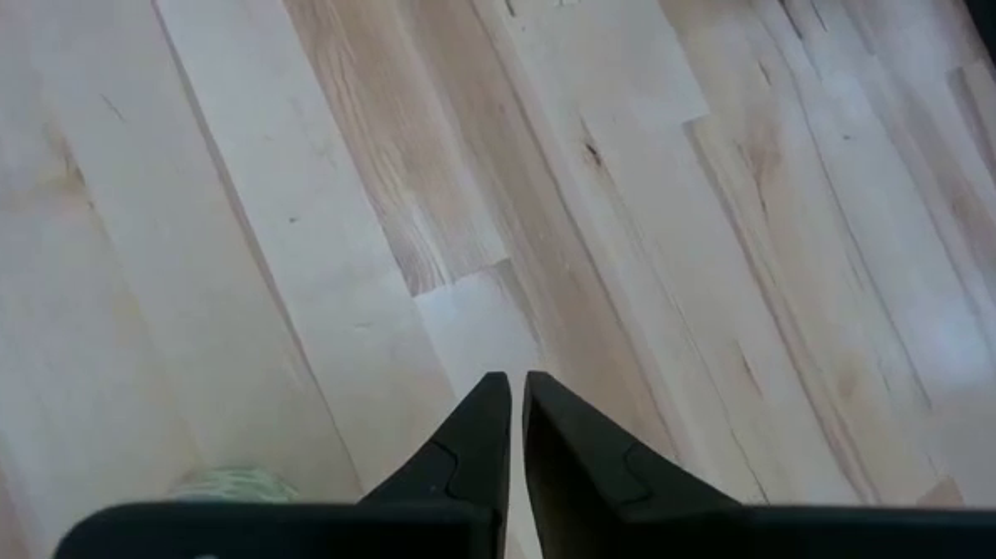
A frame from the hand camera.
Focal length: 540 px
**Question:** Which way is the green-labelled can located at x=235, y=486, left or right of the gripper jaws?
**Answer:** left

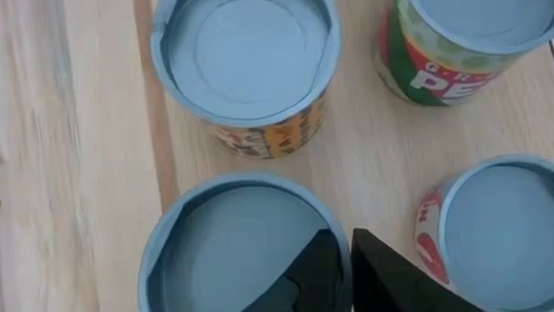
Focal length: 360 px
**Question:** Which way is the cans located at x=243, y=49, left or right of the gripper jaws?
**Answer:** left

